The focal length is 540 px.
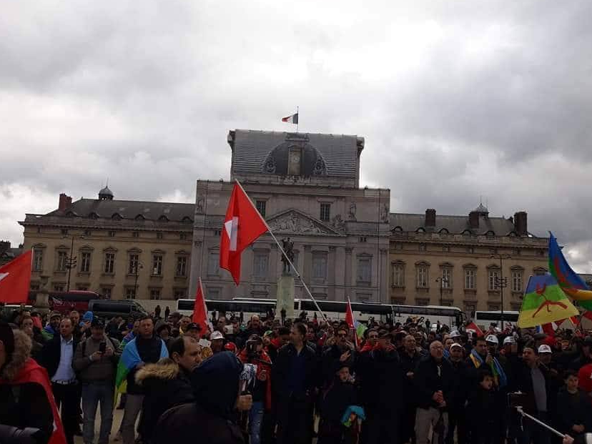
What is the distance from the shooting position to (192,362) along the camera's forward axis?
508cm

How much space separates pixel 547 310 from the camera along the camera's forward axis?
47.4 ft

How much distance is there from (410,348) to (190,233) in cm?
5580

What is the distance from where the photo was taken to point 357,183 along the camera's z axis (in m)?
62.1

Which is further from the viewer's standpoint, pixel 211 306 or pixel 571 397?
pixel 211 306

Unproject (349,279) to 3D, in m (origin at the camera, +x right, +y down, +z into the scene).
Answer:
(5.75, 6.09, 56.97)

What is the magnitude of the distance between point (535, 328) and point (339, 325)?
15379mm

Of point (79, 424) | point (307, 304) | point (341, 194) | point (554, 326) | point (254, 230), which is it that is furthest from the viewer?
point (341, 194)

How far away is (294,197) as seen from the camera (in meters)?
59.1

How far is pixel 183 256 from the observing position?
63060 millimetres

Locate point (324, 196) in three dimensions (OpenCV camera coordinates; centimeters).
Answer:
(314, -277, 5947)

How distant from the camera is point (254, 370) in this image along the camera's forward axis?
8.12 meters

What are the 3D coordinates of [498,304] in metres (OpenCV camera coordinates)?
(23.42, 9.50, 61.51)

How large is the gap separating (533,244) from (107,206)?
2070 inches

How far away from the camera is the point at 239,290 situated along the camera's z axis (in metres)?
55.0

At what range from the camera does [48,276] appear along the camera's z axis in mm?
61210

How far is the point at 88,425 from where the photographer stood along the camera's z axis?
8076 mm

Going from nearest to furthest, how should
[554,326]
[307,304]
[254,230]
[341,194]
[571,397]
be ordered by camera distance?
1. [571,397]
2. [254,230]
3. [554,326]
4. [307,304]
5. [341,194]

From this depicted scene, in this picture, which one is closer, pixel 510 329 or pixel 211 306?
pixel 510 329

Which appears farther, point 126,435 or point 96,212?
point 96,212

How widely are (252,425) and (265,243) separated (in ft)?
160

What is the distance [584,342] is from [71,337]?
8.88 metres

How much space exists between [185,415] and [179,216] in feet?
220
